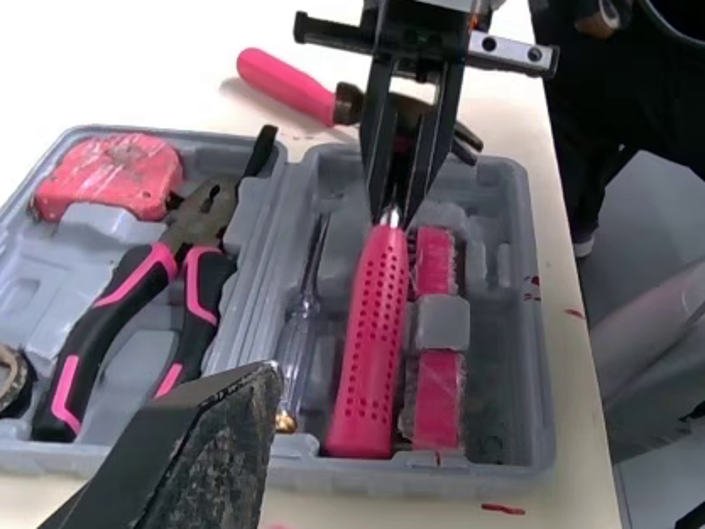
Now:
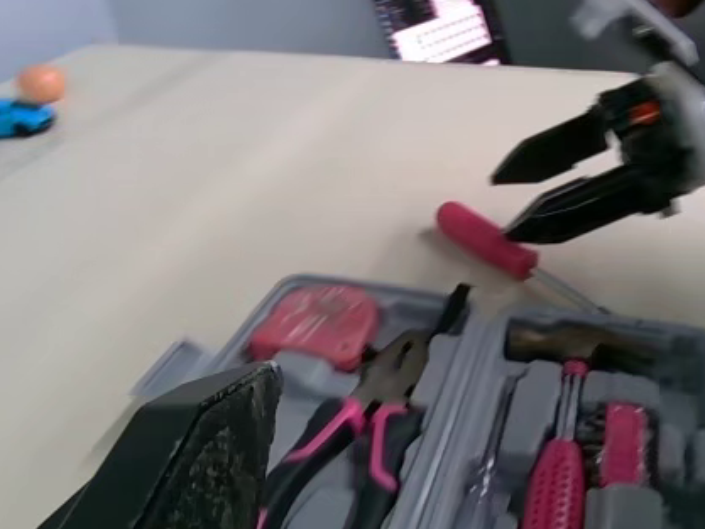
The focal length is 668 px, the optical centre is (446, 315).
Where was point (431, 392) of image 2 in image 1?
[244, 232]
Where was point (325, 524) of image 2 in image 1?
[145, 365]
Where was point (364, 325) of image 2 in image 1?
[165, 172]
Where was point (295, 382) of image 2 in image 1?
[94, 234]
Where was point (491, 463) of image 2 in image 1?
[309, 291]
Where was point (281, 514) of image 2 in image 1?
[97, 359]
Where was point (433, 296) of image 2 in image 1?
[238, 141]
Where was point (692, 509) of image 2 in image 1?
[496, 313]
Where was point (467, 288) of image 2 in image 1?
[273, 130]
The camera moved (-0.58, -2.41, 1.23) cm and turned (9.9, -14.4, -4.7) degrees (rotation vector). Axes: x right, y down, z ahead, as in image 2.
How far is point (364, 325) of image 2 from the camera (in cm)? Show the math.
Match in image 1: (165, 172)
Lens distortion: small
With the camera's turn undone = (165, 172) rotated by (-9.9, 14.4, 4.7) degrees = (358, 281)
Disparity in y = 281 − 325 = -44 px
Pixels from centre = 281 − 315 = -34 px
Depth = (focal length × move down − pixels from centre × move ahead) / disparity = (668 × (-2.41) − (-34) × 1.23) / (-44) = (-1609.88 − (-41.82)) / (-44) = -1568.06 / (-44) = 35.6 cm
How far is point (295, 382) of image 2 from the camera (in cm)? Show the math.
Match in image 1: (94, 234)
Lens distortion: small
With the camera's turn undone = (94, 234) rotated by (-9.9, 14.4, 4.7) degrees = (291, 333)
Disparity in y = 333 − 382 = -49 px
Pixels from centre = 333 − 315 = 18 px
Depth = (focal length × move down − pixels from centre × move ahead) / disparity = (668 × (-2.41) − 18 × 1.23) / (-49) = (-1609.88 − 22.14) / (-49) = -1632.02 / (-49) = 33.3 cm
